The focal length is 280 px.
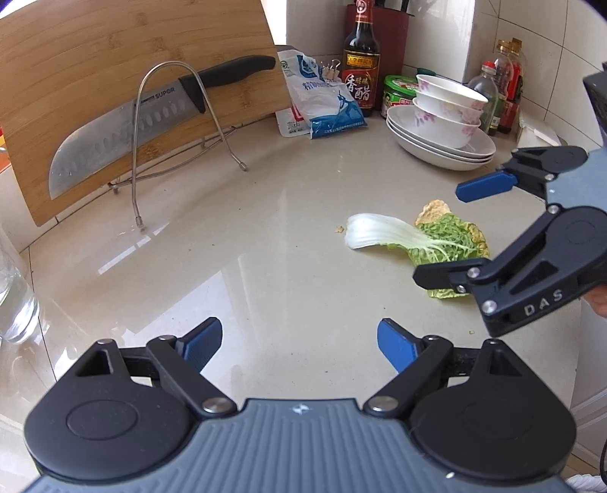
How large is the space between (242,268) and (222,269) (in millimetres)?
17

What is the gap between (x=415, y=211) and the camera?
288mm

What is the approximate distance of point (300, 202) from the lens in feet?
0.953

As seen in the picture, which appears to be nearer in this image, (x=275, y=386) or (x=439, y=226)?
(x=275, y=386)

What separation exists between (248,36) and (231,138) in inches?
6.47

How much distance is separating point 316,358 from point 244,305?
6.7 centimetres

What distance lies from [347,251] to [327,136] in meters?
0.242

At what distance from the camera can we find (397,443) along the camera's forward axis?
4.4cm

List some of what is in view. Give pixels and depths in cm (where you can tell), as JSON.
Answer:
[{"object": "knife", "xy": [151, 125], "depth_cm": 23.6}, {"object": "wire rack", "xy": [170, 125]}, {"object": "glass", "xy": [14, 299]}]

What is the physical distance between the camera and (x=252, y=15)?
0.276m

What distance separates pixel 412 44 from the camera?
0.447m

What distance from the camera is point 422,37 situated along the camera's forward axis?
421 mm

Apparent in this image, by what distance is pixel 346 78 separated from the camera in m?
0.437

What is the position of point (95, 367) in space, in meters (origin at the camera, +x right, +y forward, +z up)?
(-0.068, 0.070, -0.037)

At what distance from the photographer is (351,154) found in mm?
369

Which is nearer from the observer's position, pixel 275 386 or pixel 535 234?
pixel 535 234

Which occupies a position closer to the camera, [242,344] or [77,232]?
[242,344]

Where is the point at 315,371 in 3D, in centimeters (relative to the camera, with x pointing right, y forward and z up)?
(1.0, 17.2, -7.5)
